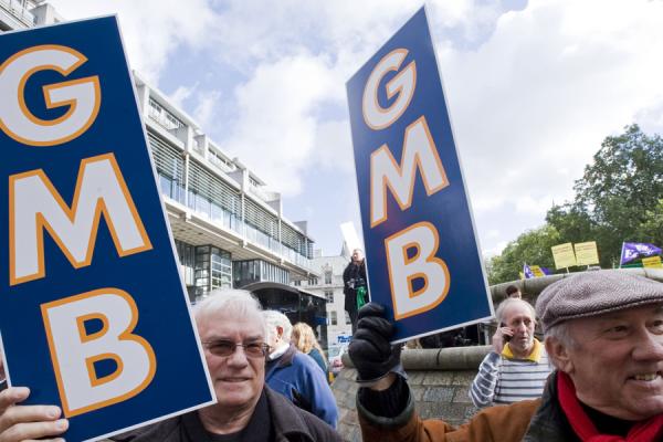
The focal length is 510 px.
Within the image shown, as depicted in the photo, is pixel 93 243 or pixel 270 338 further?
pixel 270 338

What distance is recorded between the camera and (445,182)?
1.67 meters

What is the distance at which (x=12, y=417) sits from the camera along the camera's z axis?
51.0 inches

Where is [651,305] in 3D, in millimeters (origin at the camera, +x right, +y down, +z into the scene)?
(883, 233, 1416)

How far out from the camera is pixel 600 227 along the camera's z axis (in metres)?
27.3

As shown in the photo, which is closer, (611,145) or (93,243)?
(93,243)

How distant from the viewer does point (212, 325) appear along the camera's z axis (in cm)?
194

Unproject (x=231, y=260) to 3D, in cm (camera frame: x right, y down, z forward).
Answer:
(-678, 266, 3475)

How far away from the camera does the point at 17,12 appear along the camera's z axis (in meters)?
21.2

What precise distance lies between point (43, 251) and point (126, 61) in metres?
0.67

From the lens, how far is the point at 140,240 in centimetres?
157

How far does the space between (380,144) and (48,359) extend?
1287 mm

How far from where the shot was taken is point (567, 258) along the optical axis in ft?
41.0

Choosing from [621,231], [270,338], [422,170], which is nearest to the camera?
[422,170]

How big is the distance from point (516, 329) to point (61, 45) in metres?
2.53

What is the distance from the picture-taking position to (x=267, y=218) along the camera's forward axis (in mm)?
40188

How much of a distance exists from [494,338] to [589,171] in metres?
30.3

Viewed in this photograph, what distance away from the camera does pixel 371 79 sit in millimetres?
2045

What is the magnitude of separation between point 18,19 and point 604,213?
29058mm

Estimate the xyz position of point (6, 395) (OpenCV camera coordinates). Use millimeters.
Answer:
(-840, 449, 1324)

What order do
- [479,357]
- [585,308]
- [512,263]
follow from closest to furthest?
[585,308] → [479,357] → [512,263]

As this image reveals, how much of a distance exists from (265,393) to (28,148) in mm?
1214

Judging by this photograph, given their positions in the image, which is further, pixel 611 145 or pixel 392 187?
pixel 611 145
